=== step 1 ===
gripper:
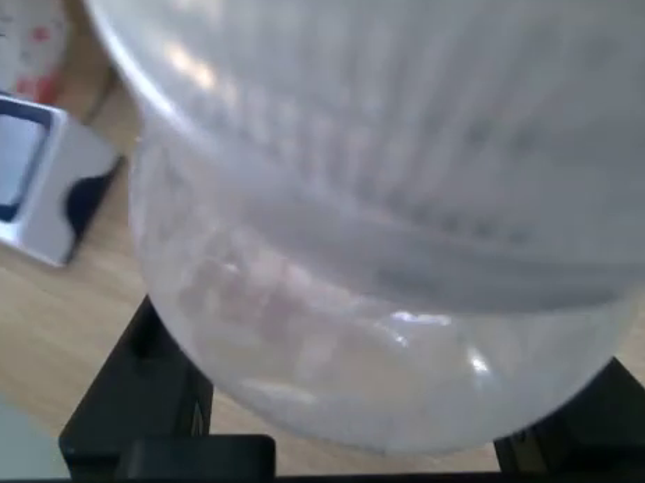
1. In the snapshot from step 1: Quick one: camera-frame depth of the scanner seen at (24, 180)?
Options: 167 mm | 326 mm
326 mm
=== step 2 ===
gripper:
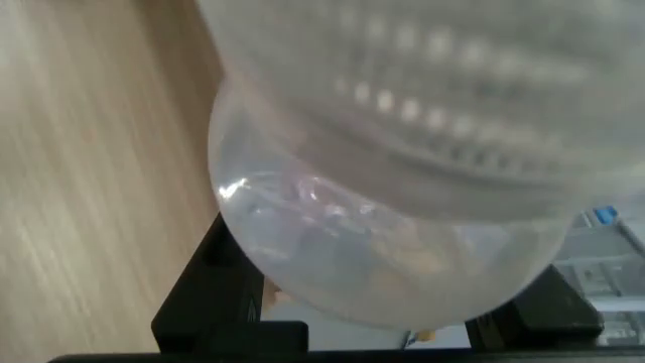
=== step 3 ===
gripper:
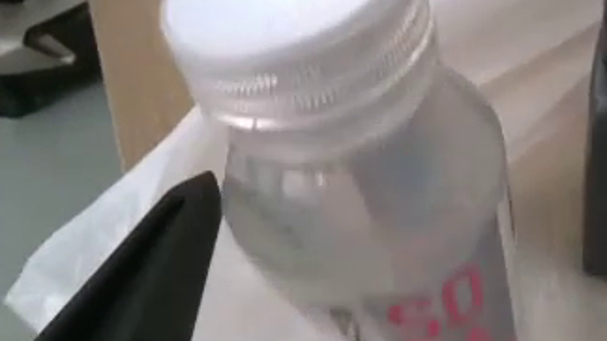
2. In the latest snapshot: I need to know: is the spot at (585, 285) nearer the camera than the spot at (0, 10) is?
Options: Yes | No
Yes
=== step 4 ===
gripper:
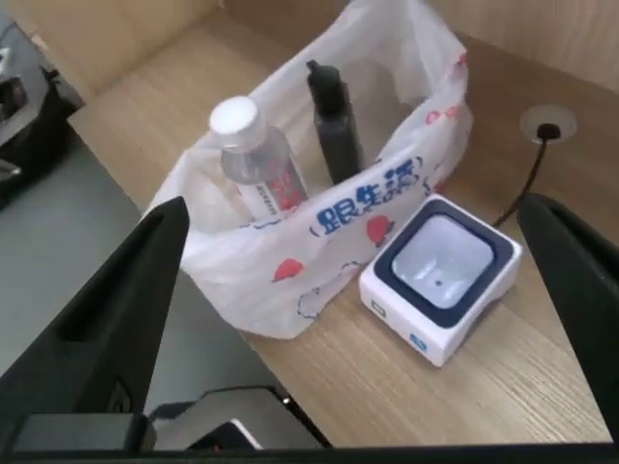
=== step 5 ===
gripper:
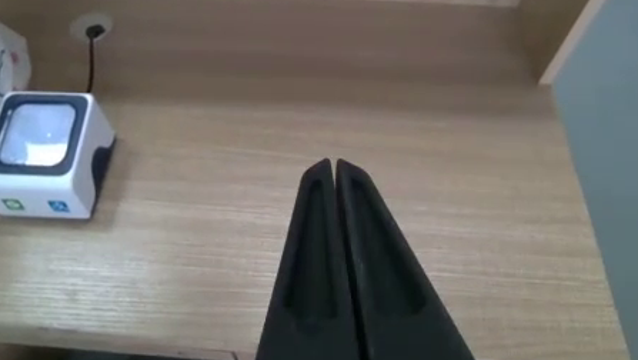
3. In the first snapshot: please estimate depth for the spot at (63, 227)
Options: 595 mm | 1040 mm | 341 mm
341 mm
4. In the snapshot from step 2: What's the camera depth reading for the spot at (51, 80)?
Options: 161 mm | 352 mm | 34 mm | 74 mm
352 mm
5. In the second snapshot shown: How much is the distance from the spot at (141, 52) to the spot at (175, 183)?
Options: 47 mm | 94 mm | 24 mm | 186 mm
186 mm
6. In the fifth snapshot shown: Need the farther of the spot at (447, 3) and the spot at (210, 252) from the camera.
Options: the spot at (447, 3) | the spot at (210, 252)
the spot at (447, 3)
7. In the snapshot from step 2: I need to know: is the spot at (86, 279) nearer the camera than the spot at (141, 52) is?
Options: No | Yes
Yes
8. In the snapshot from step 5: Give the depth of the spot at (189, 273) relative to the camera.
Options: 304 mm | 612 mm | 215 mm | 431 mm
431 mm
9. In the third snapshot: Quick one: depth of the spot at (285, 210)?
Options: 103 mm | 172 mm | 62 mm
103 mm
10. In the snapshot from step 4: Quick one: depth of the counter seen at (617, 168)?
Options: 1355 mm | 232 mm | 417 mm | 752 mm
417 mm
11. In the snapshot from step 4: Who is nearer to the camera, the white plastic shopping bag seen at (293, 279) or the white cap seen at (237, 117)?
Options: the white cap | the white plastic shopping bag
the white cap
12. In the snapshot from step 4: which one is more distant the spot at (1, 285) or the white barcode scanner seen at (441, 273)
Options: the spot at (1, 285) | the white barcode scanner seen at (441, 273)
the spot at (1, 285)
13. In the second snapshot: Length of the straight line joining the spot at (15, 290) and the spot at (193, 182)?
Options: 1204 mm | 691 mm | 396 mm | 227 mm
227 mm
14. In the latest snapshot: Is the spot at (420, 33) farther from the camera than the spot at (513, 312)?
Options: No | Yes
Yes
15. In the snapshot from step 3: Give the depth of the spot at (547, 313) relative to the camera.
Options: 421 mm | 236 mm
236 mm
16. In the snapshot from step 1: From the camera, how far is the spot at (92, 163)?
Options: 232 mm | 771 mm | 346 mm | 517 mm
346 mm
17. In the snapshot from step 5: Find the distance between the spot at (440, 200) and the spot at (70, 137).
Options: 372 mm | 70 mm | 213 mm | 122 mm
372 mm
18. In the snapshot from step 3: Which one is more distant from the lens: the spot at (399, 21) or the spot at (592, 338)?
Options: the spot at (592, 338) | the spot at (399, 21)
the spot at (592, 338)
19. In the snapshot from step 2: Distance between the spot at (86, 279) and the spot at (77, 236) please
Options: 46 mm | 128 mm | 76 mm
46 mm
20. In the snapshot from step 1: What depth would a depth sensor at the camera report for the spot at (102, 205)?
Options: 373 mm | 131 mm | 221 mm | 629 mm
373 mm
